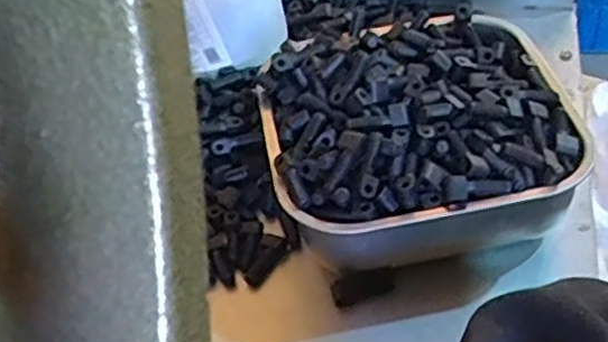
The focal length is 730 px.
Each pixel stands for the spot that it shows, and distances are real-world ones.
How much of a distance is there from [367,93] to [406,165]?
0.170ft

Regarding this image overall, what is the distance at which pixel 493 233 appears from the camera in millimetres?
401

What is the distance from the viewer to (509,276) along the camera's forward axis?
16.60 inches

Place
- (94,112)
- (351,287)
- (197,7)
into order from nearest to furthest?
(94,112), (351,287), (197,7)

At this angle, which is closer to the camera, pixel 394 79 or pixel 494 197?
pixel 494 197

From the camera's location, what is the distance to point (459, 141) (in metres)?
0.396

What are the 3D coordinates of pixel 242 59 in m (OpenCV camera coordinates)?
(-0.045, -0.082, 0.556)

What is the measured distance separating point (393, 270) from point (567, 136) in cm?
12.3

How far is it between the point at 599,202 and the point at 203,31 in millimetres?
1118

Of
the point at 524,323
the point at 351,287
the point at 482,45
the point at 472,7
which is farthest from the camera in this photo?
the point at 472,7

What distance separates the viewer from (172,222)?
0.111m

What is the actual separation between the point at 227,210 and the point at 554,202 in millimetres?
199

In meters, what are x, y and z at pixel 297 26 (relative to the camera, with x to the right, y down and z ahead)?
(-0.004, -0.115, 0.597)

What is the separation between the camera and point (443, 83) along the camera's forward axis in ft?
1.419

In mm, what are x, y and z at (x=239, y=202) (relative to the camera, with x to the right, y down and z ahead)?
(-40, 20, 469)

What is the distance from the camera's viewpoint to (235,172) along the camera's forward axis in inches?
18.86

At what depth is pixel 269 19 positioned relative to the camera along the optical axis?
56.7 centimetres

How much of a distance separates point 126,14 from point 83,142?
0.066 feet

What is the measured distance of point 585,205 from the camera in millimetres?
443

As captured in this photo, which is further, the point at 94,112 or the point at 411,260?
the point at 411,260

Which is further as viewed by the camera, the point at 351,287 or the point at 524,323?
the point at 351,287

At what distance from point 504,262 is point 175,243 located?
0.348 m

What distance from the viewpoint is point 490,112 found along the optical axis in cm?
40.9
